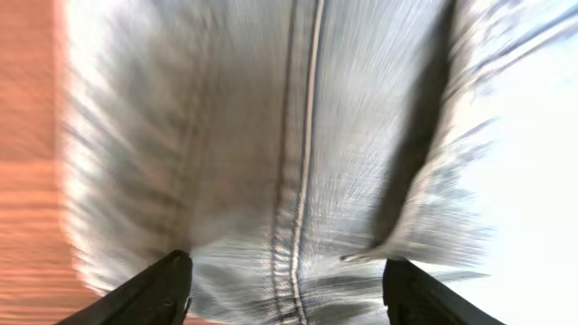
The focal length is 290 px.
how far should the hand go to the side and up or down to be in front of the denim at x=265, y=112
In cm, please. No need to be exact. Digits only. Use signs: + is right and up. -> [-1, 4]
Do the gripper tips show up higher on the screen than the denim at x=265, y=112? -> no
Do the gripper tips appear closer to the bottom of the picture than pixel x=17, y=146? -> yes
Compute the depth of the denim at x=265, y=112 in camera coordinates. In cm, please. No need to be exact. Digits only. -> 11
